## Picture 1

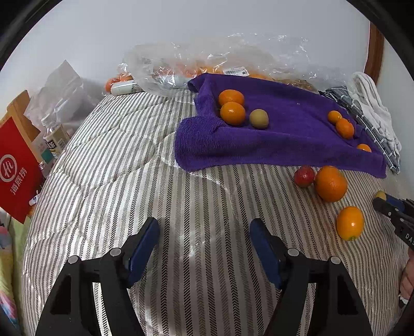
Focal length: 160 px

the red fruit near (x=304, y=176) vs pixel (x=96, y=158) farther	pixel (x=96, y=158)
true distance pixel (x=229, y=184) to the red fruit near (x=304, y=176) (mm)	77
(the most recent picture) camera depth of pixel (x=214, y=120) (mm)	138
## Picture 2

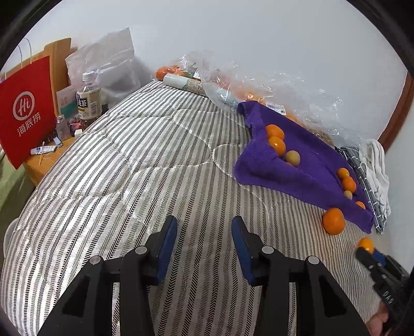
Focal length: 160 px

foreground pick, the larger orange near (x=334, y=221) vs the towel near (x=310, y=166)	larger orange
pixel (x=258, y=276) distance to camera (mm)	63
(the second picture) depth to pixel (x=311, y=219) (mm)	178
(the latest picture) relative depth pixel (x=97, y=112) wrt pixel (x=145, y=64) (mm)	-105
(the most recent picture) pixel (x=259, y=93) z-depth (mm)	347
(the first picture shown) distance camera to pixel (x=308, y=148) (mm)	144
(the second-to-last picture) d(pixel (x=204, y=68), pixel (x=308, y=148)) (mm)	294
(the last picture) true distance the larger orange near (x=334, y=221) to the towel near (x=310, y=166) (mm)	147
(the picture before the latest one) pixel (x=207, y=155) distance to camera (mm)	146
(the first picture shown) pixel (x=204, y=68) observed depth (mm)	301
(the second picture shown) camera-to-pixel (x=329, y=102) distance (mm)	327
